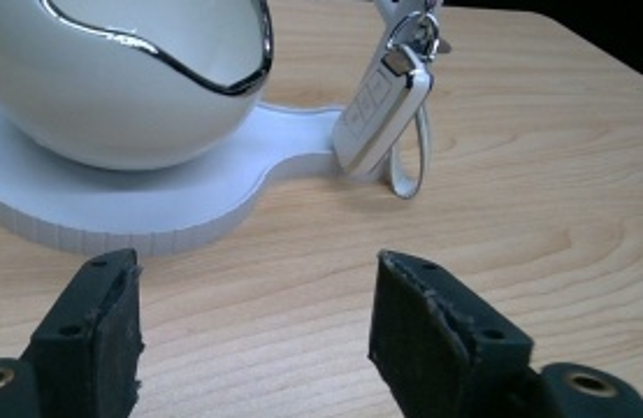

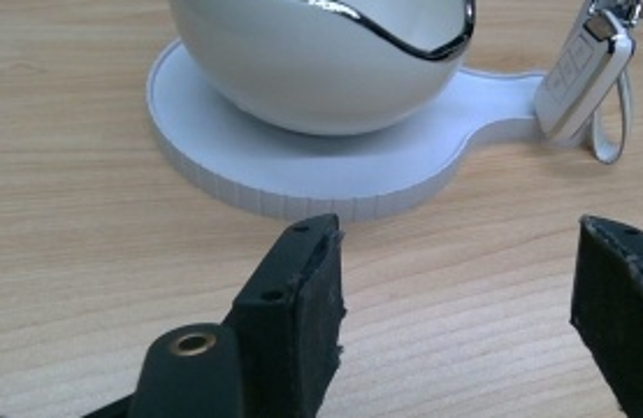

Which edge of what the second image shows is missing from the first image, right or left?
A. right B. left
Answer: B
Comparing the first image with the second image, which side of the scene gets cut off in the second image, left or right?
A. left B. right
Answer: B
